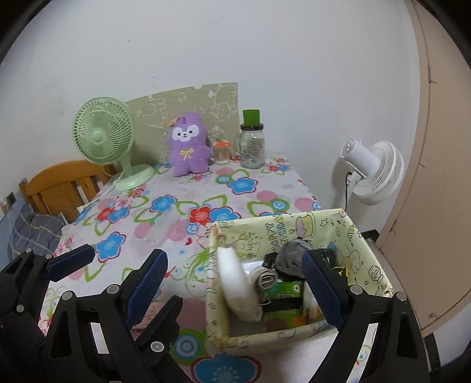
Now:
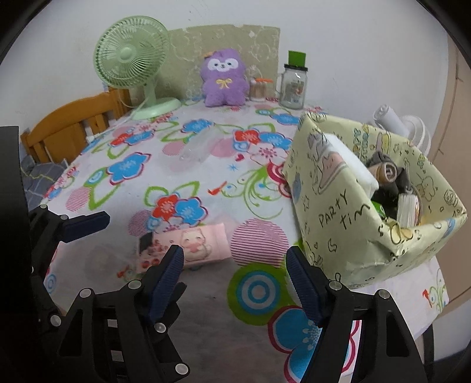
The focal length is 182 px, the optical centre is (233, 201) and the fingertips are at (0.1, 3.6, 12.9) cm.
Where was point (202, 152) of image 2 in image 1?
[162, 236]
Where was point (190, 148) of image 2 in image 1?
[153, 231]
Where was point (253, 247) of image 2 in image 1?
[185, 318]
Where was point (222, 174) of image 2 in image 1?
[174, 258]
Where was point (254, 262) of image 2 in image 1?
[185, 328]
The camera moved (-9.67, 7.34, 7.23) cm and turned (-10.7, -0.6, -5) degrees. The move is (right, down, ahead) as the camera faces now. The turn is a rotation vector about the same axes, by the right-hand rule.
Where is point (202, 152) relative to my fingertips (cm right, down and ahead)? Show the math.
In image 1: (162, 236)
Lens distortion: too large to triangulate
Depth ≈ 29.1 cm
Right of the camera ≈ -5.2 cm
Down from the camera ≈ -8.2 cm
Offset = (right, down, depth) - fingertips = (-5.2, -8.2, 29.1) - (0.1, 3.6, 12.9) = (-5.3, -11.8, 16.2) cm
If I closed now, would that point be between the fingertips? no
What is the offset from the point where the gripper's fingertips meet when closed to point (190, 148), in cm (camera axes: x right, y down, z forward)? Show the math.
In image 1: (153, 231)
Lens distortion: too large to triangulate
Depth ≈ 30.3 cm
Right of the camera ≈ -7.7 cm
Down from the camera ≈ -9.4 cm
Offset = (right, down, depth) - fingertips = (-7.7, -9.4, 30.3) - (0.1, 3.6, 12.9) = (-7.8, -13.0, 17.4) cm
If I closed now, would that point be between the fingertips? no
